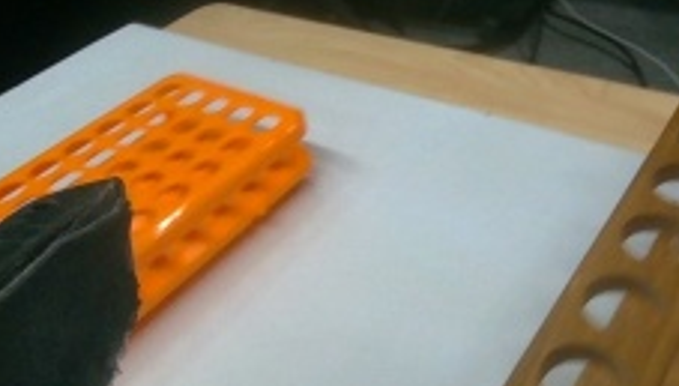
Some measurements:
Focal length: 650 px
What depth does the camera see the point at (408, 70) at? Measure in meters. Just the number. 0.523
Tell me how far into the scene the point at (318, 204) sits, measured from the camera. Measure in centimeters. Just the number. 38.2
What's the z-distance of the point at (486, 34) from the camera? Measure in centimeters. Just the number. 173.9
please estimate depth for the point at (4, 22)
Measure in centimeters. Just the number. 115.4
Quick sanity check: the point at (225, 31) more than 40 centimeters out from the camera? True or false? true
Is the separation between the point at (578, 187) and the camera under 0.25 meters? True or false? false
